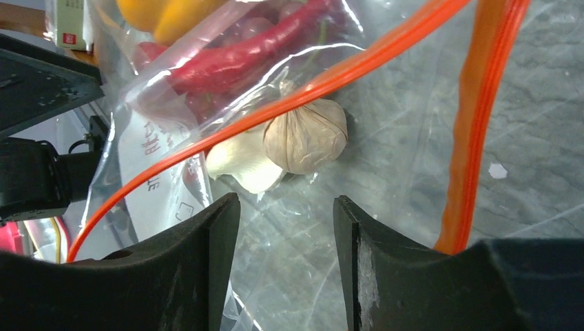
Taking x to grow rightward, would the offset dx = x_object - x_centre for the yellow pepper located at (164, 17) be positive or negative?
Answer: negative
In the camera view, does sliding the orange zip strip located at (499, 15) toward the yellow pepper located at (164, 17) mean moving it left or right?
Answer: left
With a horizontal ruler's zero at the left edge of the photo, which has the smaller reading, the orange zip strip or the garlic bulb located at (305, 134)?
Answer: the garlic bulb
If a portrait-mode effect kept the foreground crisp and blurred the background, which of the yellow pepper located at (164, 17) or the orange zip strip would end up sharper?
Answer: the orange zip strip
